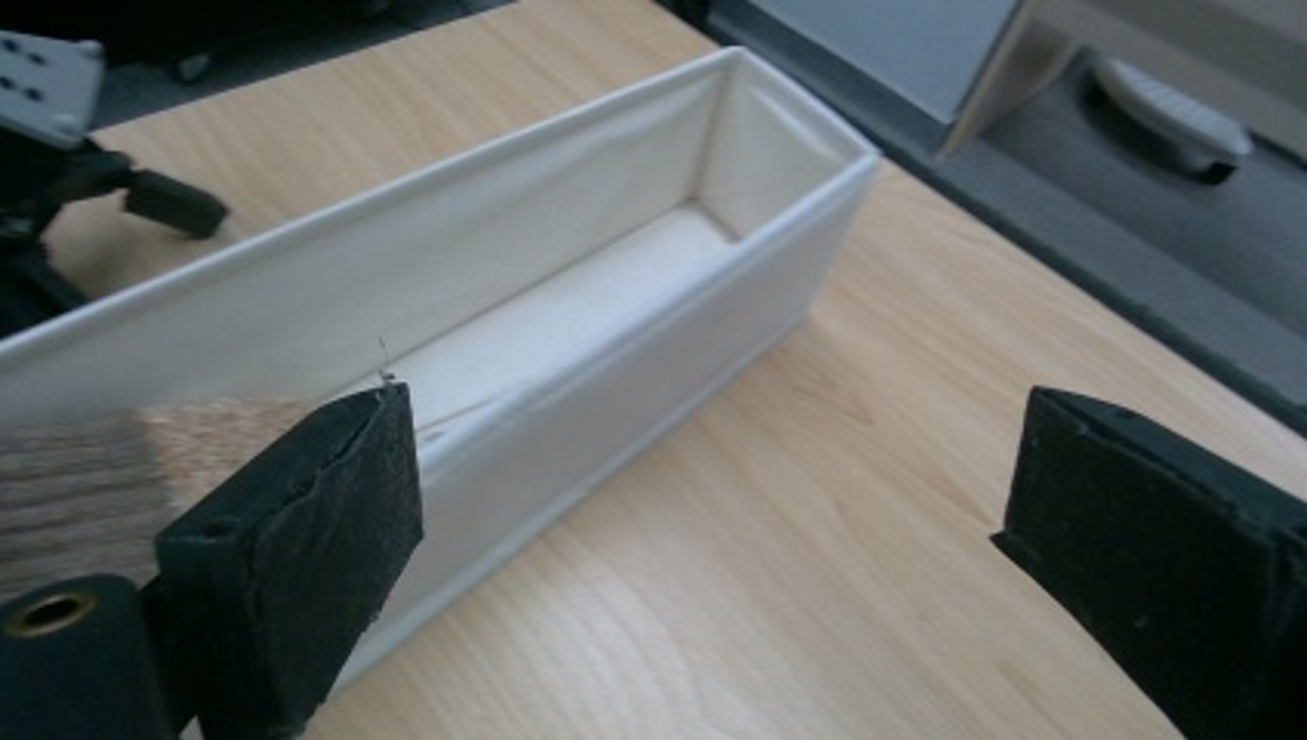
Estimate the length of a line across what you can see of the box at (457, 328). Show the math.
Real size ≈ 14.8 cm
Opposite edges: (397, 179), (539, 528)
Apparent size = √((539 − 397)² + (528 − 179)²) = 377 px
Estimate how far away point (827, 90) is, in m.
1.569
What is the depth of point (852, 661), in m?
0.270
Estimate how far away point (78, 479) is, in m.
0.194
